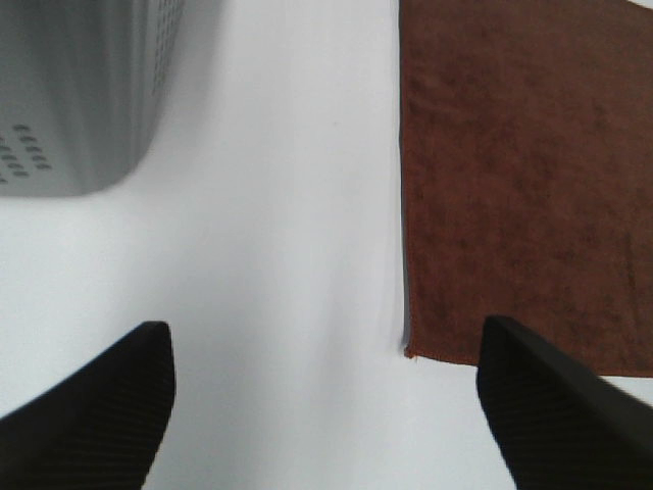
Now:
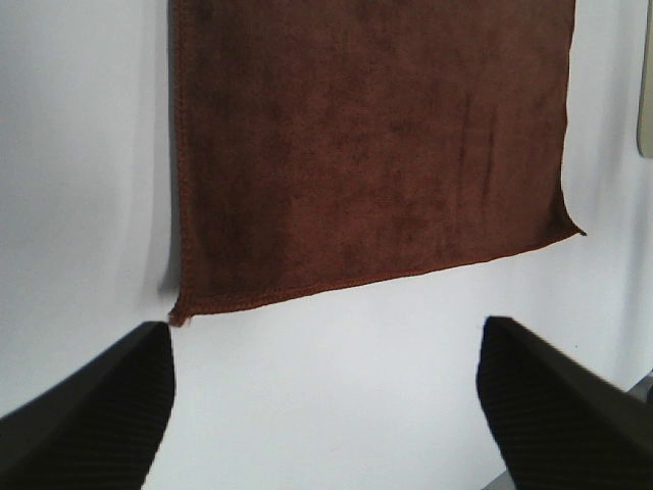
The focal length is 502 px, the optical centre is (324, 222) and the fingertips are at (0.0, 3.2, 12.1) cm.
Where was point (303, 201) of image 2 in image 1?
[488, 300]
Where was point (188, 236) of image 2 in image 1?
[413, 313]
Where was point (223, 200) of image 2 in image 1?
[434, 293]
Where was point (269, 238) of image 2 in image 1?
[466, 321]
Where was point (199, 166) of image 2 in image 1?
[419, 273]
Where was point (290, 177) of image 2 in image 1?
[477, 283]
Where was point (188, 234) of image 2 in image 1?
[413, 312]
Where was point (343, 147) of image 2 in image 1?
[515, 267]
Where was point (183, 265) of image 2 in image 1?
[411, 328]
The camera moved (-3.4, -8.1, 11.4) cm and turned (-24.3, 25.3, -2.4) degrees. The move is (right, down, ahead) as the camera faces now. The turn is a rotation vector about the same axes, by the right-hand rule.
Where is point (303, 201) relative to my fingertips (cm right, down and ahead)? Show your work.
Match in image 1: (488, 300)
Lens distortion: small
Corrected for the turn = (488, 300) rotated by (24.3, -25.3, 2.4) degrees = (260, 83)
Disparity in y = 83 − 201 = -118 px
Pixels from centre = 83 − 222 = -139 px
Depth = (focal length × move down − pixels from centre × move ahead) ÷ disparity = (502 × (-8.1) − (-139) × 11.4) ÷ (-118) = (-4066.2 − (-1584.6)) ÷ (-118) = -2481.6 ÷ (-118) = 21.0 cm
Right of the camera = (x − centre x) × depth ÷ focal length = (303 − 324) × 21.0 ÷ 502 = -0.9 cm
Down from the camera = (y − centre y) × depth ÷ focal length = (201 − 222) × 21.0 ÷ 502 = -0.9 cm
From the fingertips = (right, down, depth) − fingertips = (-0.9, -0.9, 21.0) − (0.0, 3.2, 12.1) = (-0.9, -4.1, 8.9) cm
Between the fingers? no
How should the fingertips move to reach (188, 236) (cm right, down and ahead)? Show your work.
Match in image 1: (413, 313)
Lens distortion: small
Corrected for the turn = (413, 313) rotated by (24.3, -25.3, 2.4) degrees = (184, 91)
Disparity in y = 91 − 236 = -145 px
Pixels from centre = 91 − 222 = -131 px
Depth = (focal length × move down − pixels from centre × move ahead) ÷ disparity = (502 × (-8.1) − (-131) × 11.4) ÷ (-145) = (-4066.2 − (-1493.4)) ÷ (-145) = -2572.8 ÷ (-145) = 17.7 cm
Right of the camera = (x − centre x) × depth ÷ focal length = (188 − 324) × 17.7 ÷ 502 = -4.8 cm
Down from the camera = (y − centre y) × depth ÷ focal length = (236 − 222) × 17.7 ÷ 502 = 0.5 cm
From the fingertips = (right, down, depth) − fingertips = (-4.8, 0.5, 17.7) − (0.0, 3.2, 12.1) = (-4.8, -2.7, 5.6) cm
Between the fingers? no
